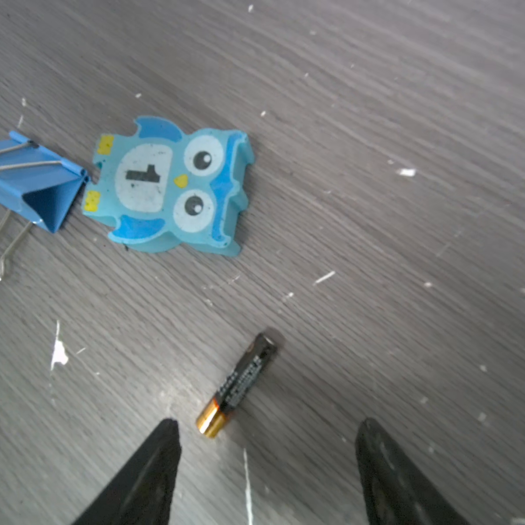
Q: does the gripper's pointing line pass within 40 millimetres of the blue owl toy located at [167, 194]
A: no
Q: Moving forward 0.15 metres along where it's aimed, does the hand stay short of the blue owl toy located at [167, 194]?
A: no
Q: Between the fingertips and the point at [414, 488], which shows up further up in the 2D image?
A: The fingertips are further up in the 2D image.
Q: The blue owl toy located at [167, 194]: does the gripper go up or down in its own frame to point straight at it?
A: It's up.
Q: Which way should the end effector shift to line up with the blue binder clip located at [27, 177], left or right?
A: Left for the blue binder clip located at [27, 177].
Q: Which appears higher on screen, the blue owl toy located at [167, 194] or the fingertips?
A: In the photo, the blue owl toy located at [167, 194] appears higher than the fingertips.
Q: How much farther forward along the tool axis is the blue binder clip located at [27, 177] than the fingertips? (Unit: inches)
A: I'd say 2.9 inches.
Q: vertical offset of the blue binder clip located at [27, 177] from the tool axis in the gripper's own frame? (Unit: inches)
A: It's 2.4 inches up in the gripper's frame.
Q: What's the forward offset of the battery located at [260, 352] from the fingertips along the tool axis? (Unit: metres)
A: 0.031 metres in the pointing direction.
